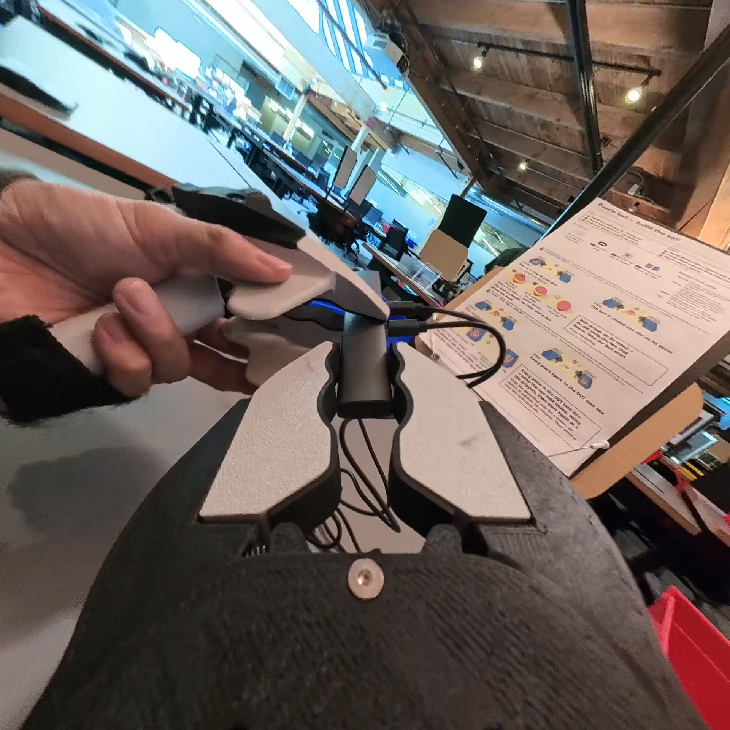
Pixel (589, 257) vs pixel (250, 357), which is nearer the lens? Pixel (250, 357) sits closer.
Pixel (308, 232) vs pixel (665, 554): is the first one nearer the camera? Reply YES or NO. YES
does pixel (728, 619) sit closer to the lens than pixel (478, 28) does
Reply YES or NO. YES
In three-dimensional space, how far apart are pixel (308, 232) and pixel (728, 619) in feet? Approximately 14.5 feet.
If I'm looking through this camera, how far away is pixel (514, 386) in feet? Roughly 1.5 feet from the viewpoint.
